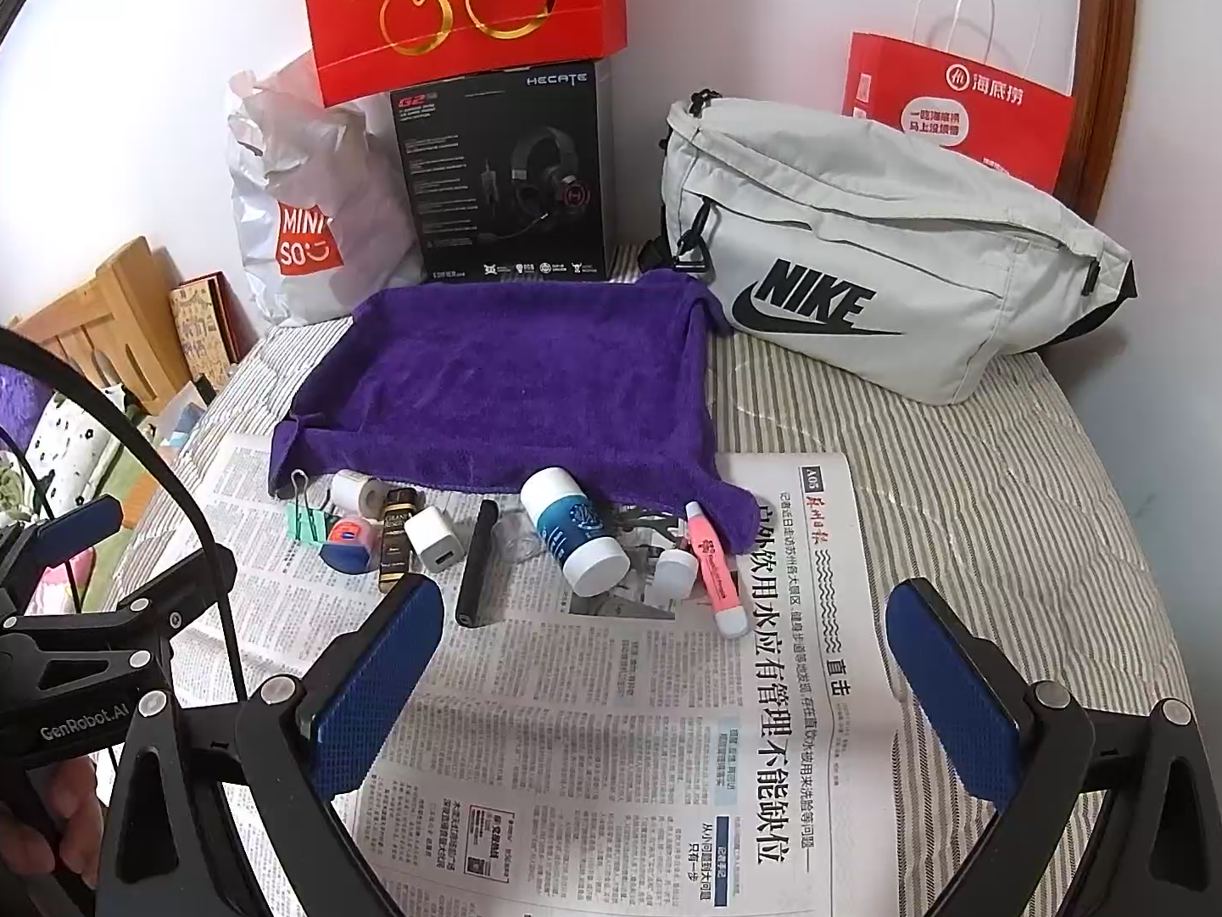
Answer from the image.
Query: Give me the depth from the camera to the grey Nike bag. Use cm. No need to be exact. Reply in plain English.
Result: That's 35 centimetres.
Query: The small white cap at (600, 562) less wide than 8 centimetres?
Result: yes
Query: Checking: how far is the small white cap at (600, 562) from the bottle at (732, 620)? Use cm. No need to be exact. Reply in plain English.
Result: Roughly 8 centimetres in a straight line.
